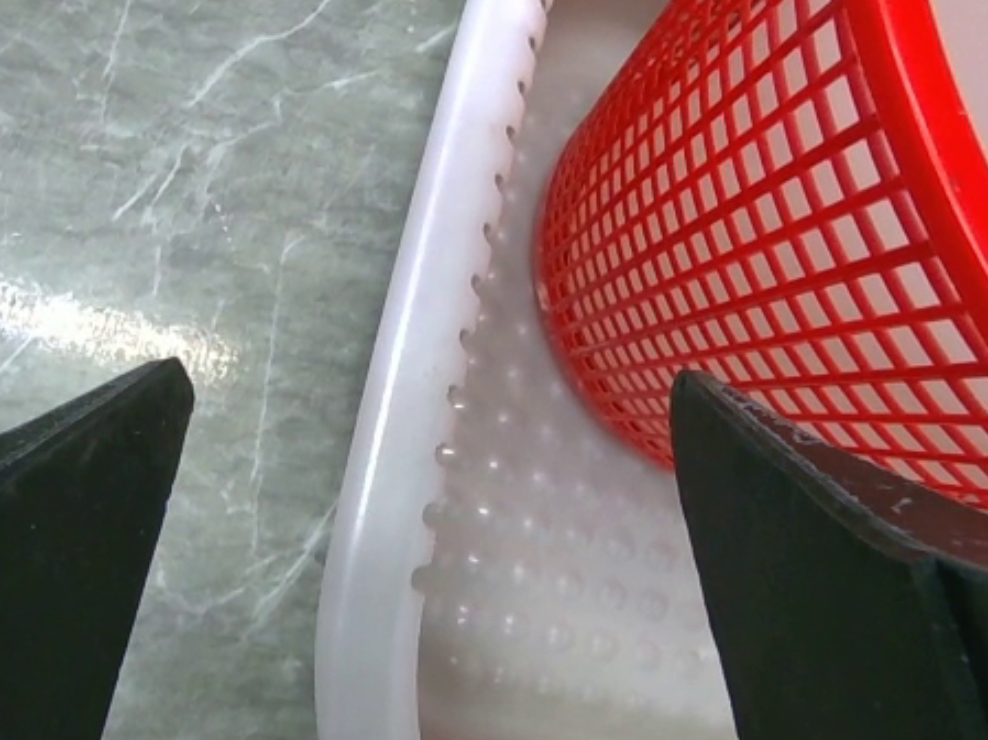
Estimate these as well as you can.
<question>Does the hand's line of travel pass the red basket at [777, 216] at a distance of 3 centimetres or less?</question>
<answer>No</answer>
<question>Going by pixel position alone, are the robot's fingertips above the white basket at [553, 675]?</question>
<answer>Yes</answer>
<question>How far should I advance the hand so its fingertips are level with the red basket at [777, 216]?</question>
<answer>1.8 inches</answer>
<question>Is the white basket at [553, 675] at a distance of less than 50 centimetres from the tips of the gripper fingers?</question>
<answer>Yes</answer>
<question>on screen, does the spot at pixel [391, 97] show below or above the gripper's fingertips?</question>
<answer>Above</answer>
